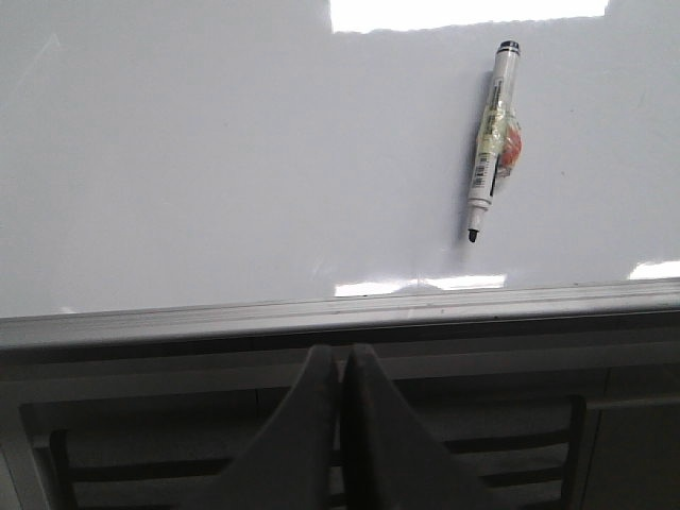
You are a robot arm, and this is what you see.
| estimated depth of the spot at (287, 265) | 0.331 metres |
| estimated depth of the spot at (606, 187) | 0.352 metres |
| estimated depth of the spot at (152, 230) | 0.331 metres |
| estimated depth of the spot at (202, 328) | 0.318 metres |
| estimated depth of the spot at (211, 65) | 0.353 metres |
| estimated depth of the spot at (61, 334) | 0.314 metres |
